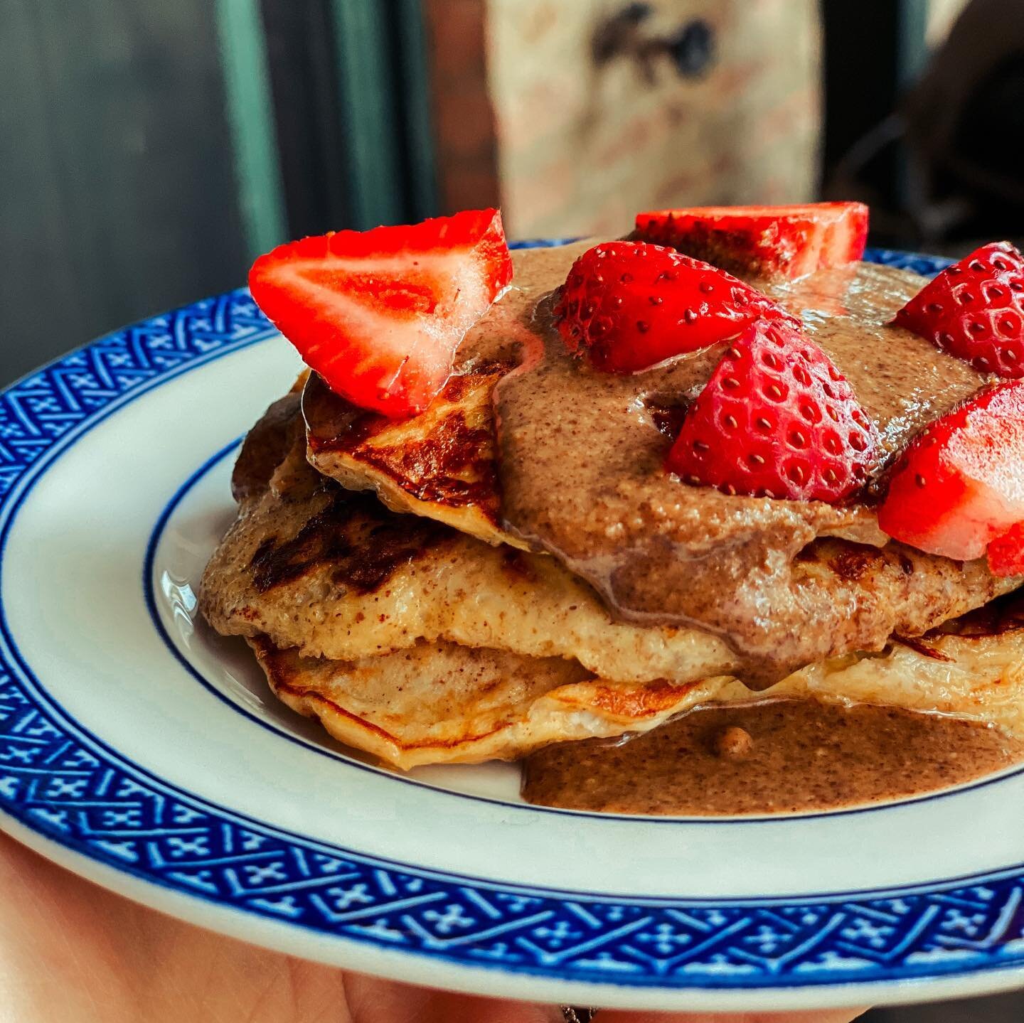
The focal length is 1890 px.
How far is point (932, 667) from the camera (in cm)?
25.6
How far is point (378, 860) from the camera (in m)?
0.218
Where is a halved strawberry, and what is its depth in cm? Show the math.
Pixel: (386, 302)
Edge pixels: (279, 329), (511, 269)
Apparent span = √((511 − 279)² + (329 − 269)²) = 240 px
Real span ≈ 3.3 cm
Depth = focal length × real span / apparent span = 1890 × 3.3 / 240 = 26.0 cm
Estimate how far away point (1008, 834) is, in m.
0.226
